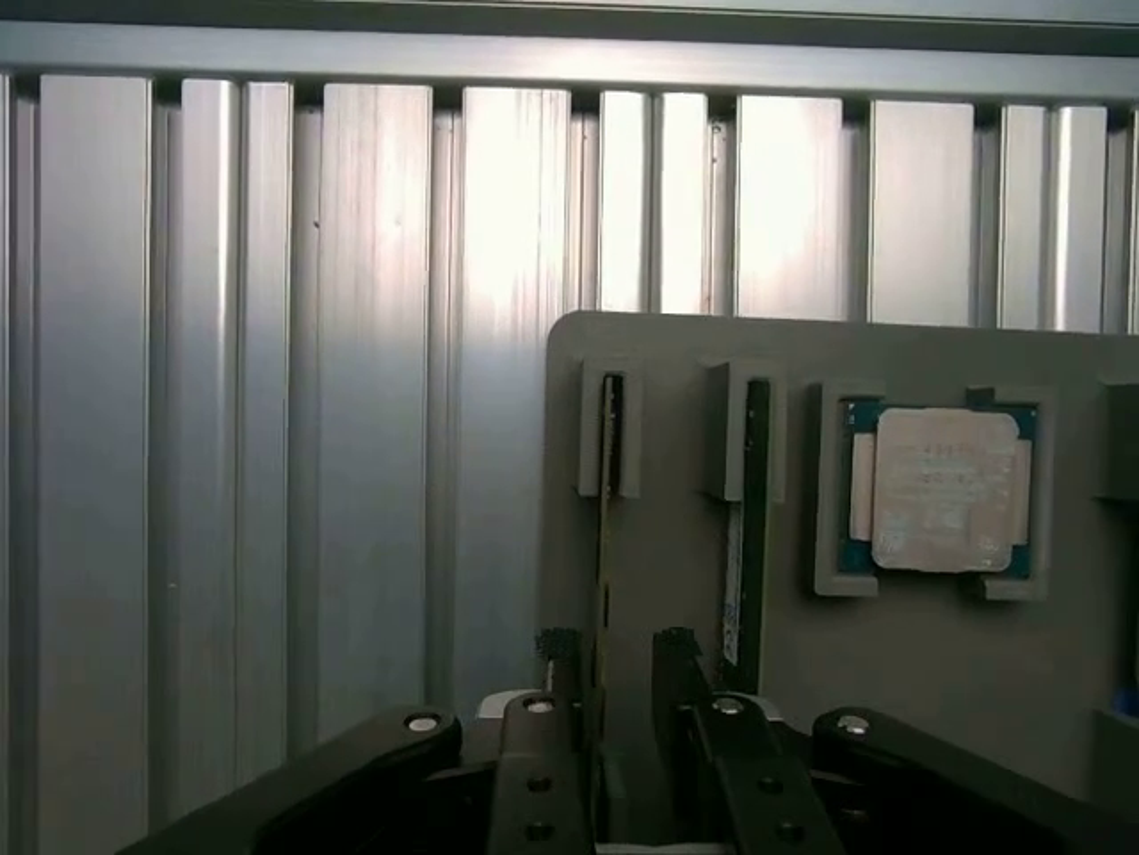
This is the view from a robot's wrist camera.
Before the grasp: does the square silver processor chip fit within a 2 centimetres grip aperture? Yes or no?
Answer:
no
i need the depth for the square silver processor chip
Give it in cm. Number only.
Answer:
18.4
